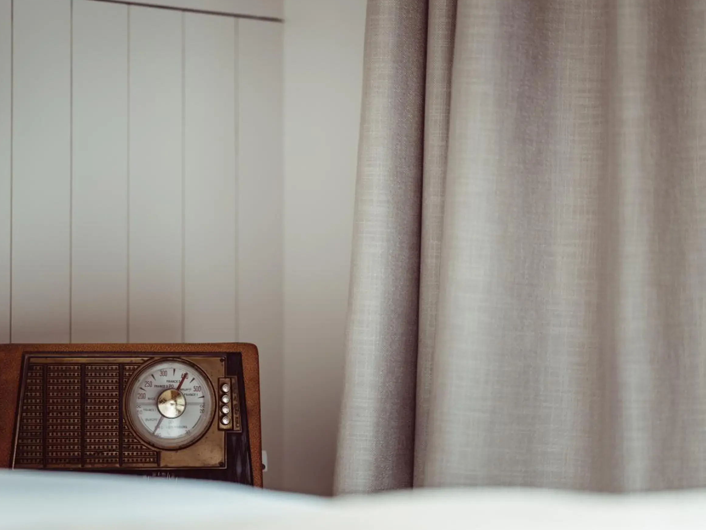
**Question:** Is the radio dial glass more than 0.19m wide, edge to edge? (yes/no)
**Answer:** no

